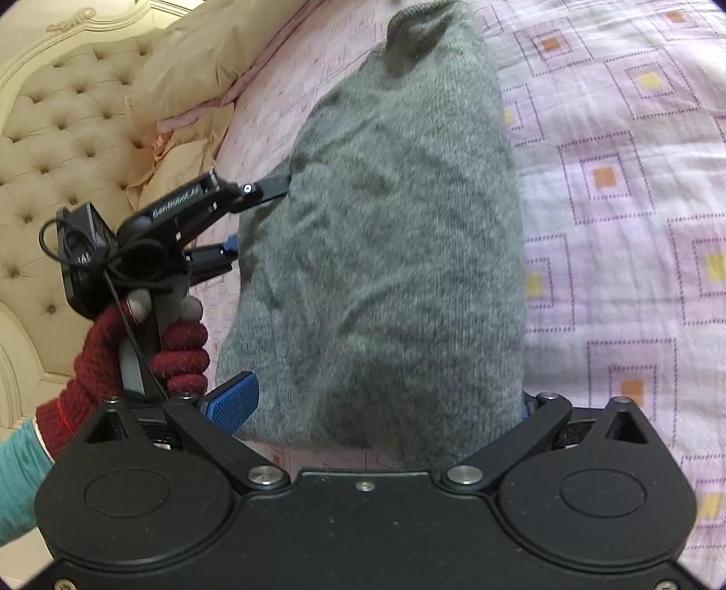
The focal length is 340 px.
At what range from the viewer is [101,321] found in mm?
177

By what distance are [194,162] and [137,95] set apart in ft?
0.959

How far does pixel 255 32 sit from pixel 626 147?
0.612 m

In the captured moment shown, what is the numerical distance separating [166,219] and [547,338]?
21.4 centimetres

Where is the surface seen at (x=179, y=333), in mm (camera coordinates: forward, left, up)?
(212, 134, -24)

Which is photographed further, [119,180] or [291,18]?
[119,180]

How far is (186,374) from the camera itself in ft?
0.673

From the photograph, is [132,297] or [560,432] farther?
[132,297]

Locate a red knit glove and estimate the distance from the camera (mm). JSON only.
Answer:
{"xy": [177, 354], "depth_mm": 205}

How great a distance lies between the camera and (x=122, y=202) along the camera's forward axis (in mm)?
770

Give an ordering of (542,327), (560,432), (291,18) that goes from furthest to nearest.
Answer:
(291,18) > (542,327) > (560,432)

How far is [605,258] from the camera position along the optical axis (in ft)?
0.324

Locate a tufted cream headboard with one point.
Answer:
(59, 136)

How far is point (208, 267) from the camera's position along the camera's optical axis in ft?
0.874

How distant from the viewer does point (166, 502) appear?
0.142ft

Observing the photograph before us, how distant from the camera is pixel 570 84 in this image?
4.36 inches

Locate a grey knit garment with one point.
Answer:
[390, 236]

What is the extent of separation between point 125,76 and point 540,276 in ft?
4.389

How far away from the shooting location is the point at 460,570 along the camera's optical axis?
1.38 inches

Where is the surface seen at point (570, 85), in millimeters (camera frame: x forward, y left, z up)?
(111, -92, 97)

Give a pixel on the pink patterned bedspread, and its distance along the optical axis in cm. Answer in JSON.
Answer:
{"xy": [626, 150], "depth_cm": 9.2}
